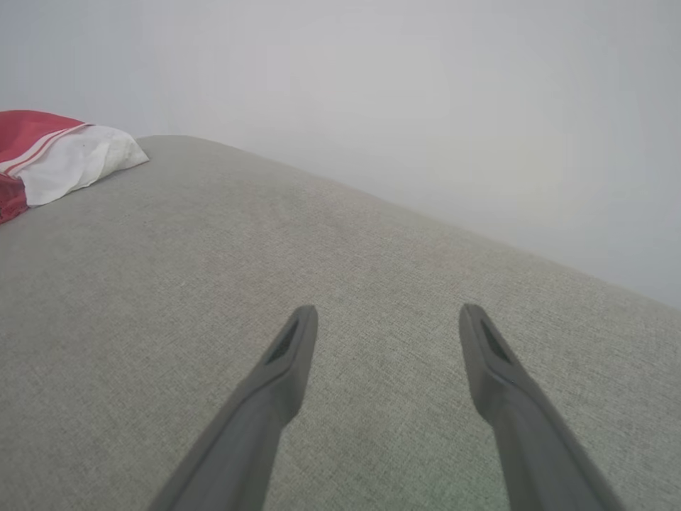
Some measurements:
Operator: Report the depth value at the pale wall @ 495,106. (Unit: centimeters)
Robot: 36.1 centimetres
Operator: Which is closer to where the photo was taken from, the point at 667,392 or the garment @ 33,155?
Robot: The point at 667,392
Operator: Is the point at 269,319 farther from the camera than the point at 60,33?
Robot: No
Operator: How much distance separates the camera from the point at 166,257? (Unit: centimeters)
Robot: 29.1 centimetres
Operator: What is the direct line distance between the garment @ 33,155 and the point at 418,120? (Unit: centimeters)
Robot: 43.3 centimetres
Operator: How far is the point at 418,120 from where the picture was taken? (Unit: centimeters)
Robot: 42.9 centimetres
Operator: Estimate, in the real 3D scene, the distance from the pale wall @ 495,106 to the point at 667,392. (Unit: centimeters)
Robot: 30.4 centimetres
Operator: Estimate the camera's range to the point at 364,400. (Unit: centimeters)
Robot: 18.6 centimetres
